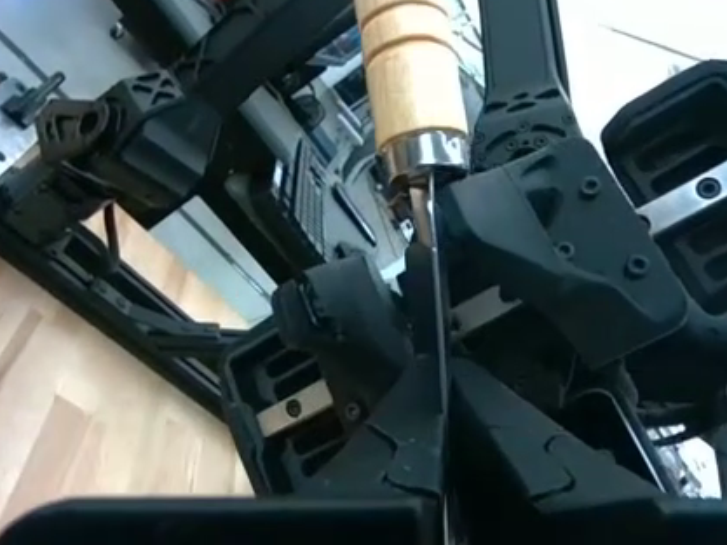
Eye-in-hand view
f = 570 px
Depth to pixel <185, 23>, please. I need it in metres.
0.694 m
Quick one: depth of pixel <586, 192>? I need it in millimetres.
158 mm
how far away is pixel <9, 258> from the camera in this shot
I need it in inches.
16.8 in
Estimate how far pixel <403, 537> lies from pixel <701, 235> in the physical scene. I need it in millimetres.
168 mm
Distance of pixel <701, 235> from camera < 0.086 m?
Nope
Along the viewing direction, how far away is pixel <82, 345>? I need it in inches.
17.4 in
